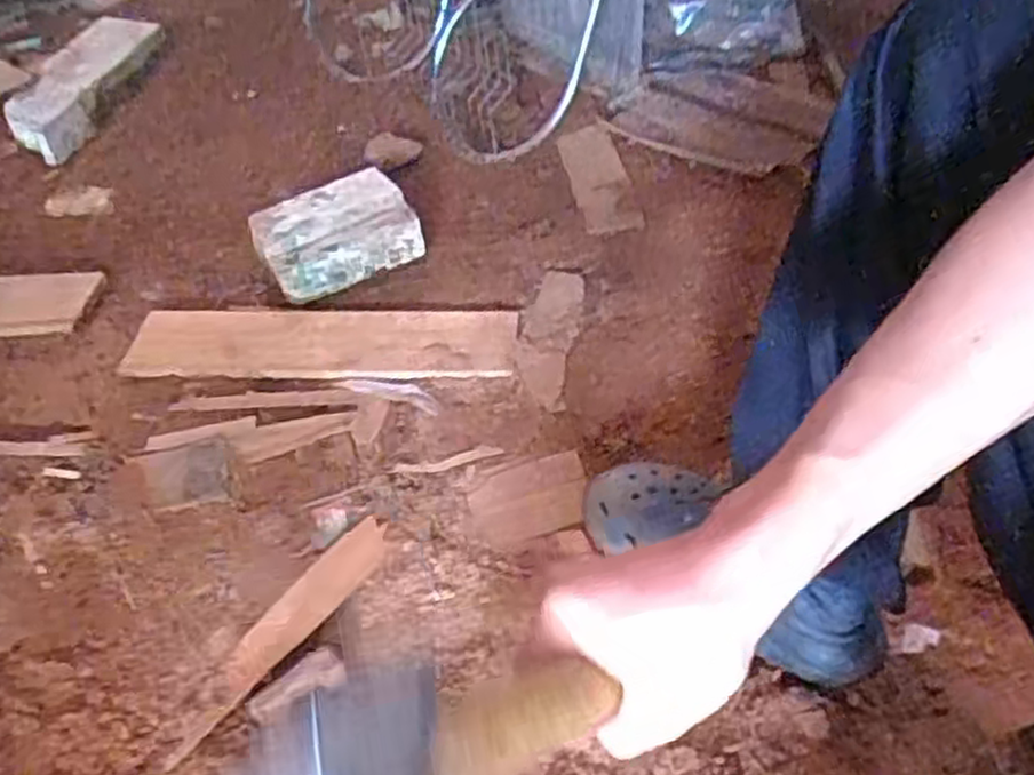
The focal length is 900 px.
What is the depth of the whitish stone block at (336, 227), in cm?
102.4
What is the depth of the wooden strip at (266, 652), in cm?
72.1
